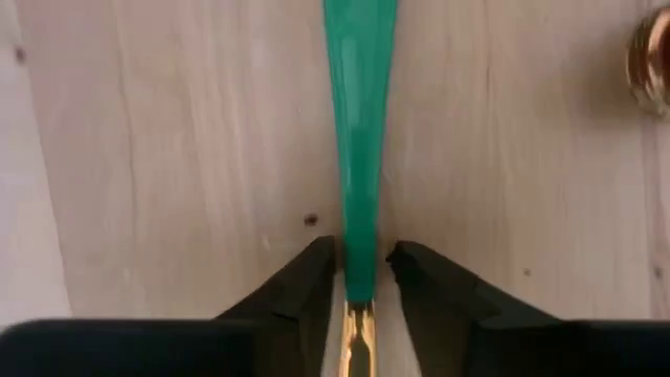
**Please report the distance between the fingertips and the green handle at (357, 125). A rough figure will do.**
The distance separating the green handle at (357, 125) from the fingertips is 4 cm.

